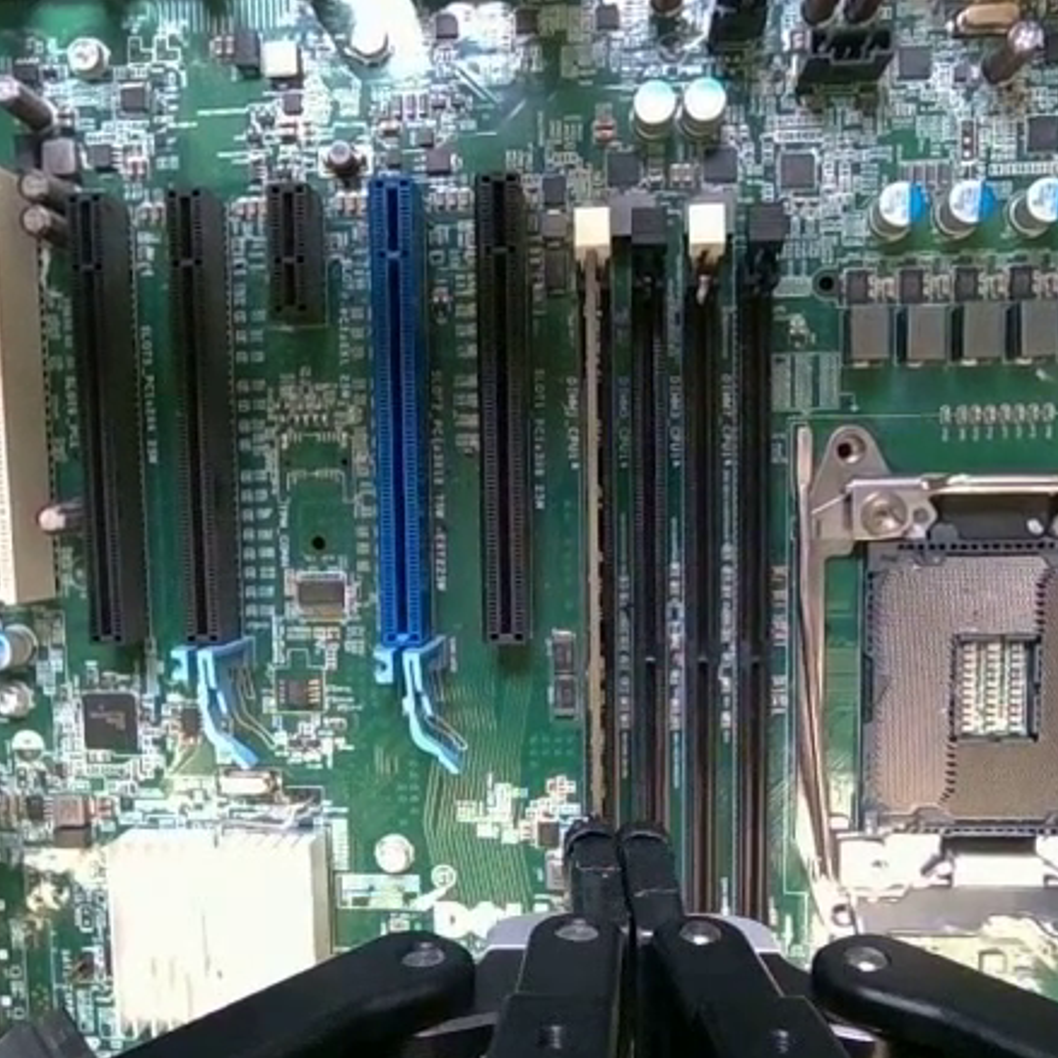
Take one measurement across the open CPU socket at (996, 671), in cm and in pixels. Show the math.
Real size: about 5.7 cm
Edge pixels: (991, 829), (1001, 543)
Apparent size = sqrt((1001 - 991)^2 + (829 - 543)^2) = 286 px
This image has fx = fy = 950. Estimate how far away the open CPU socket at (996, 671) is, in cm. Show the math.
Depth = focal length * real size / apparent size = 950 * 5.7 / 286 = 18.9 cm
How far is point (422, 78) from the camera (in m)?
0.19
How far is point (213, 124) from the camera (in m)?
0.19
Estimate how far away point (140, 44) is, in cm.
19.0
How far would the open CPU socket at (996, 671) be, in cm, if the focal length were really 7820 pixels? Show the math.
Depth = focal length * real size / apparent size = 7820 * 5.7 / 286 = 155.9 cm
